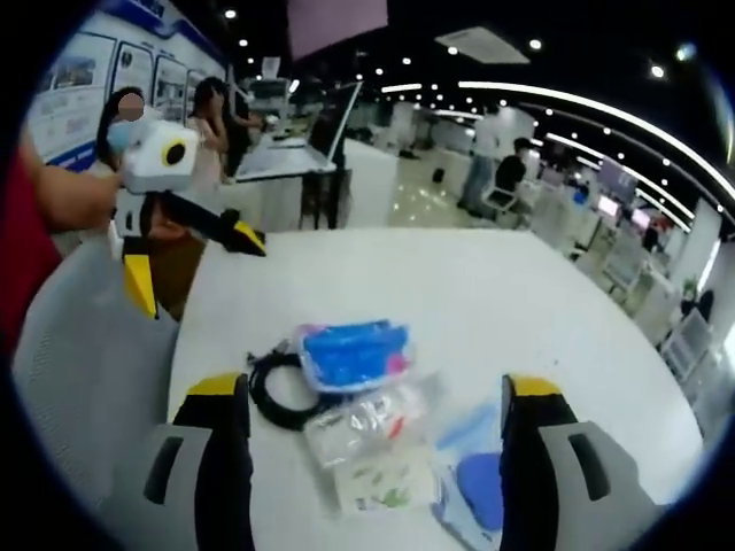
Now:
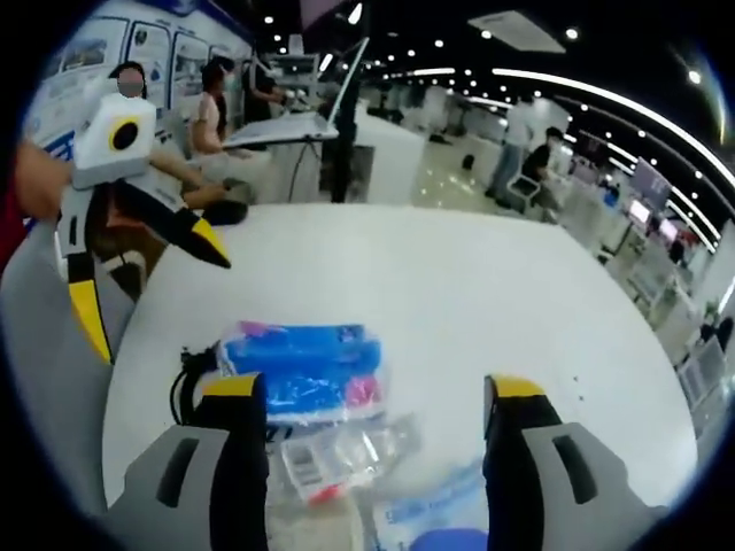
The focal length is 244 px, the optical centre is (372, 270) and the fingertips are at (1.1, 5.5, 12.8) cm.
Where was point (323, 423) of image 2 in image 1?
[372, 388]
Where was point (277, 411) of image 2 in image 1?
[341, 383]
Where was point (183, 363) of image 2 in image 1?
[251, 365]
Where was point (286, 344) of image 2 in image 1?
[338, 337]
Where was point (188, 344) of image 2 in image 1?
[250, 350]
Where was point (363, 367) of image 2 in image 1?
[397, 345]
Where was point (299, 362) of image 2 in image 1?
[349, 347]
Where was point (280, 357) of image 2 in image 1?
[336, 345]
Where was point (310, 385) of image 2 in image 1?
[360, 362]
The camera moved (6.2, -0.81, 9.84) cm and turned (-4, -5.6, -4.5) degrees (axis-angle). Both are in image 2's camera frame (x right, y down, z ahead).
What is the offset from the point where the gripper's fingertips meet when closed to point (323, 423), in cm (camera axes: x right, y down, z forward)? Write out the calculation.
Match in image 1: (372, 388)
Lens distortion: too large to triangulate
Estimated depth ≈ 17.4 cm
Right of the camera ≈ -4.2 cm
Down from the camera ≈ 12.9 cm
From the fingertips = (right, down, depth) − fingertips = (-4.2, 12.9, 17.4) − (1.1, 5.5, 12.8) = (-5.3, 7.4, 4.6) cm
Between the fingers? no
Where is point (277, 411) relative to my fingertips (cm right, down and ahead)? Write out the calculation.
Match in image 1: (341, 383)
Lens distortion: too large to triangulate
Estimated depth ≈ 16.3 cm
Right of the camera ≈ -7.7 cm
Down from the camera ≈ 11.4 cm
From the fingertips = (right, down, depth) − fingertips = (-7.7, 11.4, 16.3) − (1.1, 5.5, 12.8) = (-8.8, 5.9, 3.5) cm
Between the fingers? no
